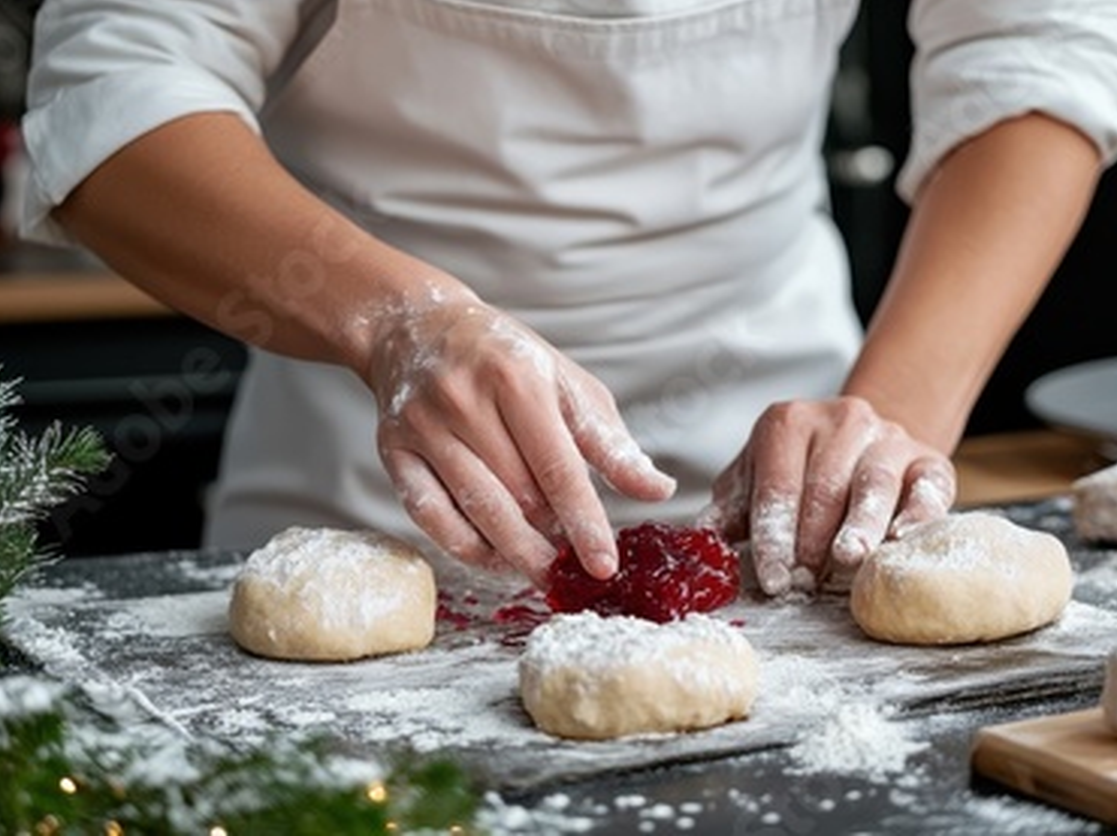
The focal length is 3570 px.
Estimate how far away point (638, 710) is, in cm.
166.6
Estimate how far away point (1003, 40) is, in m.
2.258
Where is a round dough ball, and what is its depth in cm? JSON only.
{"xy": [635, 674], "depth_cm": 166.3}
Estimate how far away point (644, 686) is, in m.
1.663
